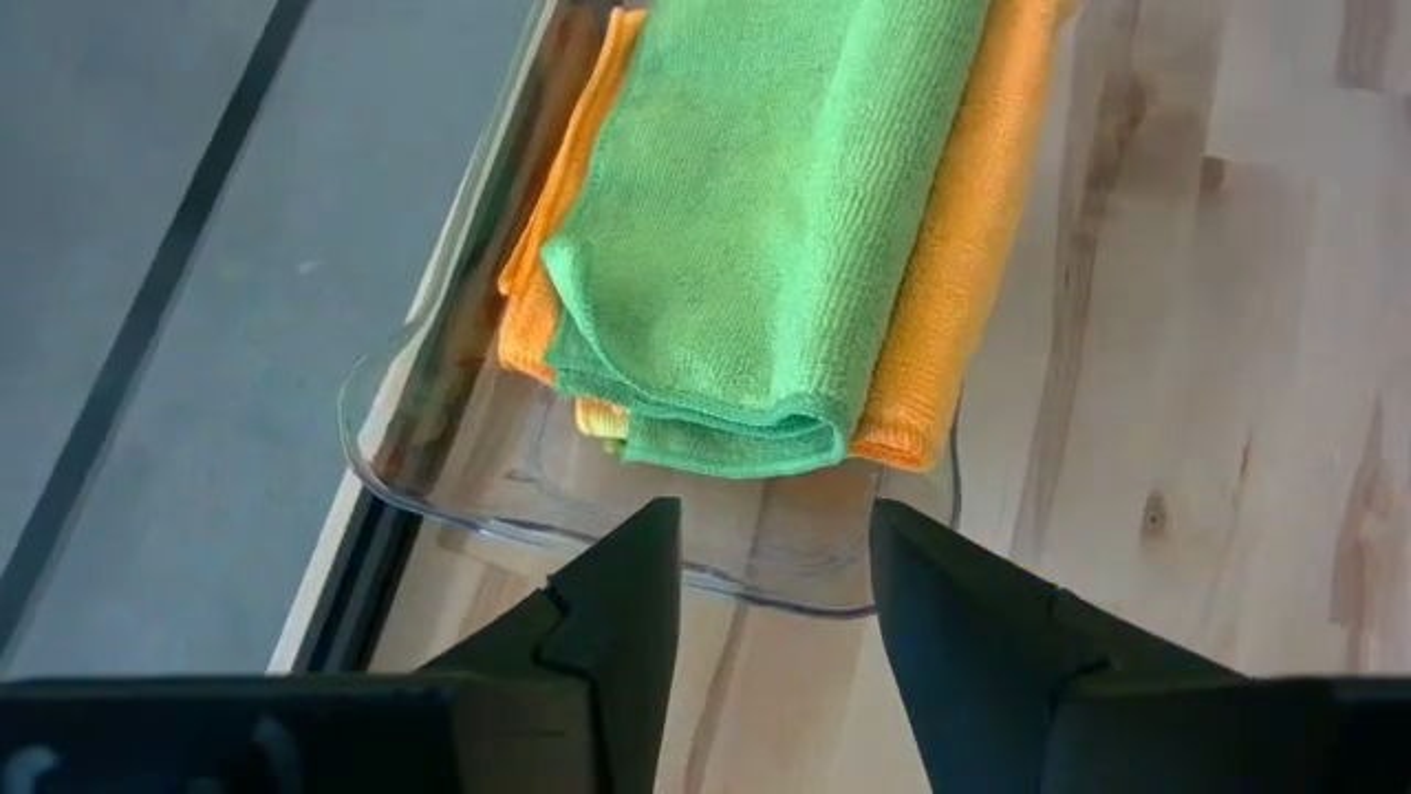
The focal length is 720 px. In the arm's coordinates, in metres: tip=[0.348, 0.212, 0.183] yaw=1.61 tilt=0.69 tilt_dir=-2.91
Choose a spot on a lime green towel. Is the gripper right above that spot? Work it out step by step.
Lime green towel: pixel (761, 232)
Spot straight below the gripper: (812, 599)
Error right in the picture: about -0.010 m
Error up in the picture: about 0.113 m
Picture right, in the arm's axes = (cos(yaw), sin(yaw)) = (cos(1.61), sin(1.61)) = (-0.039, 0.999)
Picture up, in the arm's axes = (-sin(yaw), cos(yaw)) = (-0.999, -0.039)
Move = error right * picture right + error up * picture up = -0.010 * (-0.039, 0.999) + 0.113 * (-0.999, -0.039) = (-0.112, -0.014) m
New position = tip + move = (0.348, 0.212) + (-0.112, -0.014) = (0.236, 0.198) m
Distance to move = sqrt((-0.112)^2 + (-0.014)^2) = 0.113 m
Lined up (within 0.02 m)? 0.113 >= 0.02, so no
